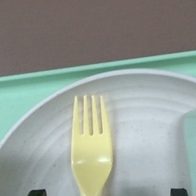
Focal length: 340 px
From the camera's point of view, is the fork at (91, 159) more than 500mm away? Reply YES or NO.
NO.
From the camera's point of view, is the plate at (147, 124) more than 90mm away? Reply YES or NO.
YES.
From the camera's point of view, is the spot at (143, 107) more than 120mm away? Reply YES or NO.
YES.
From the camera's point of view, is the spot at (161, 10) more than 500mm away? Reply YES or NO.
NO.
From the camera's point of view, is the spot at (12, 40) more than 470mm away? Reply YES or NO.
NO.
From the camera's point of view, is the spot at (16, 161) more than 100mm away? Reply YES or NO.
YES.
